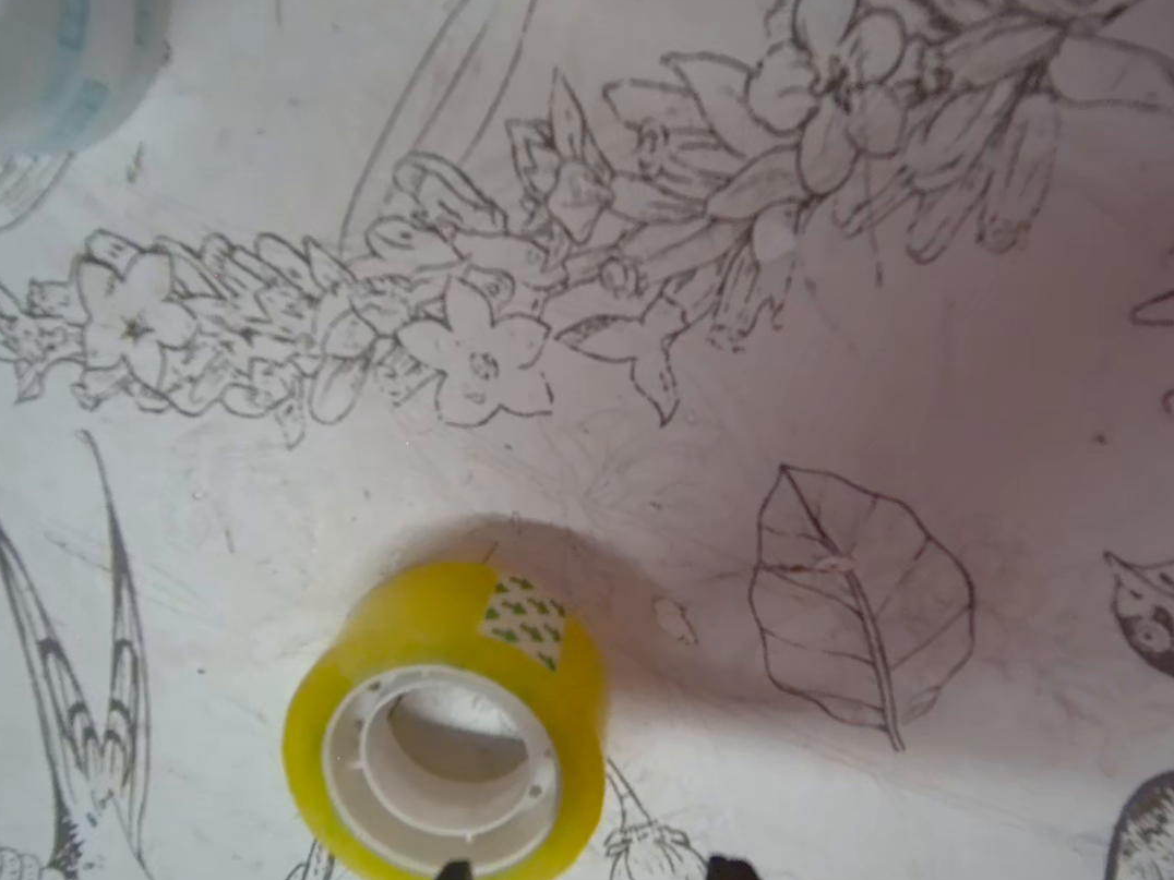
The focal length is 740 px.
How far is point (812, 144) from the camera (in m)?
0.095
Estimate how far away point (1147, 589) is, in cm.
11.1
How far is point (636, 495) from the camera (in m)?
0.112
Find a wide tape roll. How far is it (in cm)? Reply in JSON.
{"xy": [466, 735], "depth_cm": 12.7}
